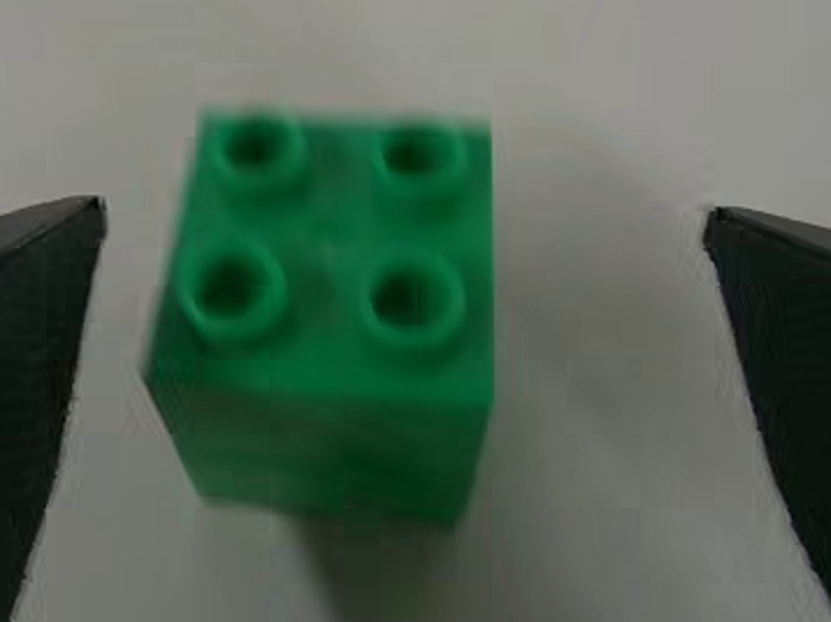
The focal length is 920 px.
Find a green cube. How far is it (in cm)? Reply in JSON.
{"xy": [326, 309], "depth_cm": 9.2}
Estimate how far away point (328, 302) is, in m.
0.092
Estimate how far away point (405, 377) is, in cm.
8.6
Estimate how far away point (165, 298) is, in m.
0.096
